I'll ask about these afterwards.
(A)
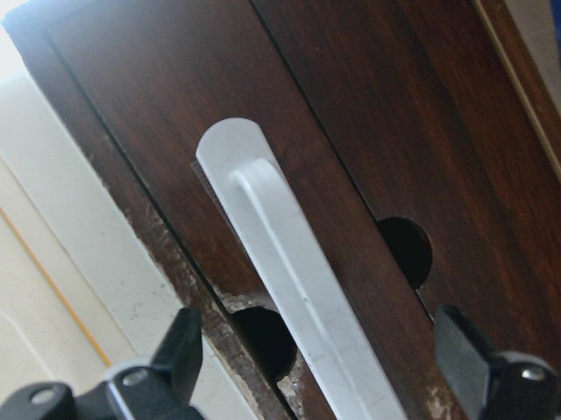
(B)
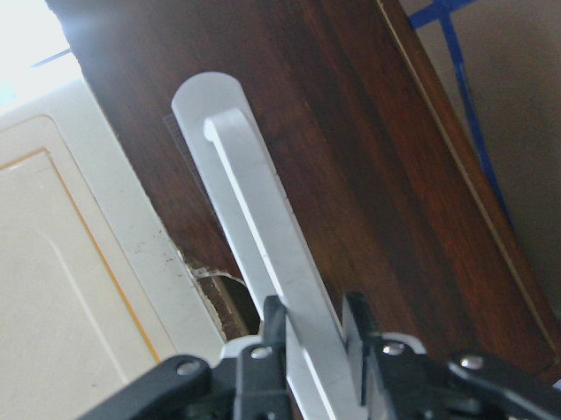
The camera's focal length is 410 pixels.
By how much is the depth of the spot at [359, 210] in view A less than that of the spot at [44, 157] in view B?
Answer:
5.6 cm
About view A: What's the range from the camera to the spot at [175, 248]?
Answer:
roughly 17.2 cm
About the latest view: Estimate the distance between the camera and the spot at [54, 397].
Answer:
roughly 24.4 cm
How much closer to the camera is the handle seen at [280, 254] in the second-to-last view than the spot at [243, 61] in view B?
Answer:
11.4 cm
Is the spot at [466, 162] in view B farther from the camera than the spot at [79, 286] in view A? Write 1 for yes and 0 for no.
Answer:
1
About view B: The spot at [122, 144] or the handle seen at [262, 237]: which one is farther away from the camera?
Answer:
the spot at [122, 144]
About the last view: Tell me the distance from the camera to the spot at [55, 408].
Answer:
roughly 24.3 cm
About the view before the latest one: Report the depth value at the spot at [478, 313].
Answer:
roughly 20.5 cm
